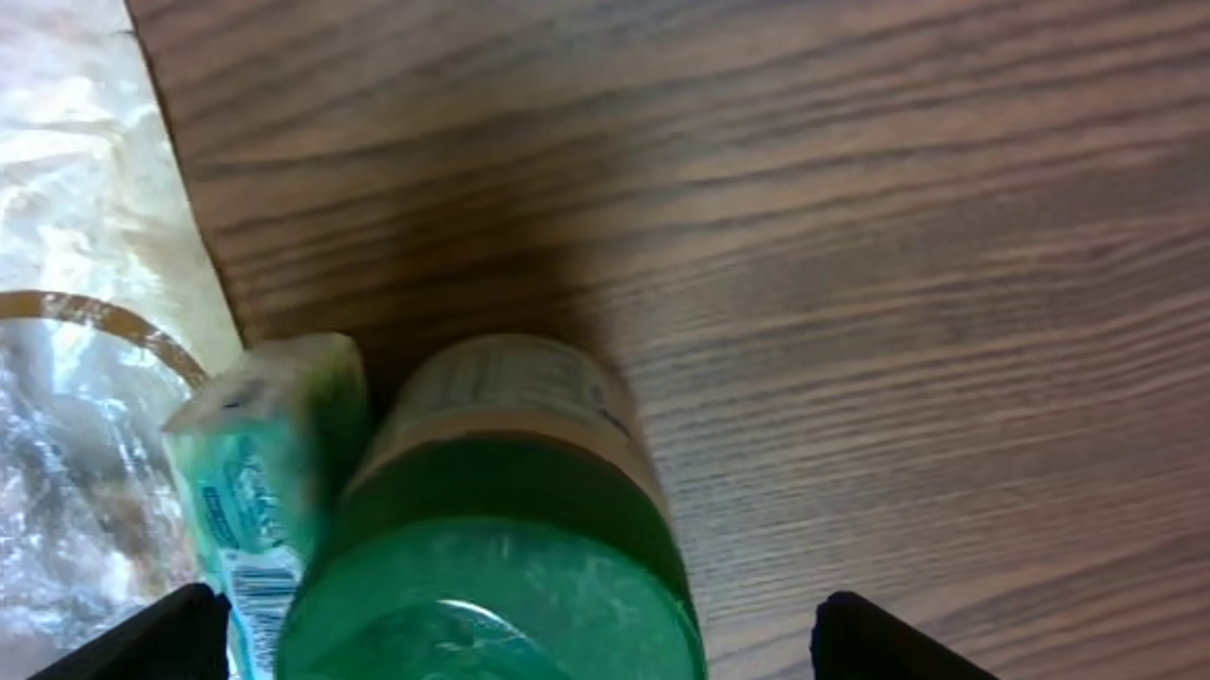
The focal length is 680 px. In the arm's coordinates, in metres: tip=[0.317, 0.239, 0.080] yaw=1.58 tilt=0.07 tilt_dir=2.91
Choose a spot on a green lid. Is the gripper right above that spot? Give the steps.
Green lid: pixel (489, 639)
Spot straight below the gripper: (533, 625)
Offset right in the picture ≈ -0.006 m
Offset up in the picture ≈ -0.001 m
Picture right, in the arm's axes = (cos(yaw), sin(yaw)) = (cos(1.58), sin(1.58)) = (-0.009, 1.000)
Picture up, in the arm's axes = (-sin(yaw), cos(yaw)) = (-1.000, -0.009)
Move = offset right × picture right + offset up × picture up = -0.006 × (-0.009, 1.000) + (-0.001) × (-1.000, -0.009) = (0.001, -0.006) m
New position = tip + move = (0.317, 0.239) + (0.001, -0.006) = (0.318, 0.233) m
Length of the move = √(0.001² + (-0.006)²) = 0.006 m
Lined up (within 0.02 m)? 0.006 < 0.02, so yes
